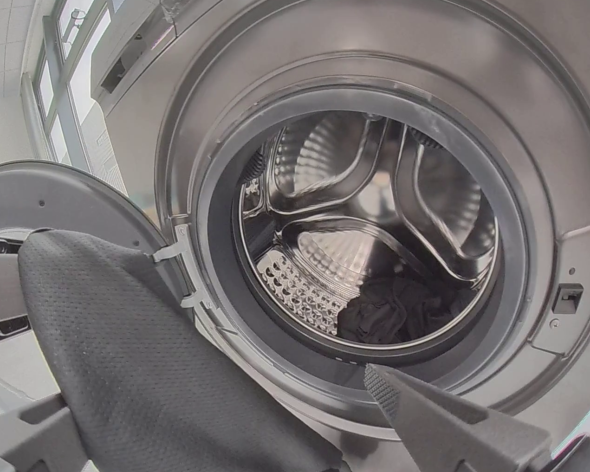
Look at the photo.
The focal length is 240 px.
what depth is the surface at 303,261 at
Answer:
0.580 metres from the camera.
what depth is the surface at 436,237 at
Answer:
0.422 metres from the camera.
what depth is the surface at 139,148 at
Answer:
0.254 metres from the camera.
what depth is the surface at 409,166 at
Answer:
0.392 metres from the camera.
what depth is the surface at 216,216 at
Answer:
0.265 metres from the camera.
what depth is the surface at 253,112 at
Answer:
0.177 metres from the camera.
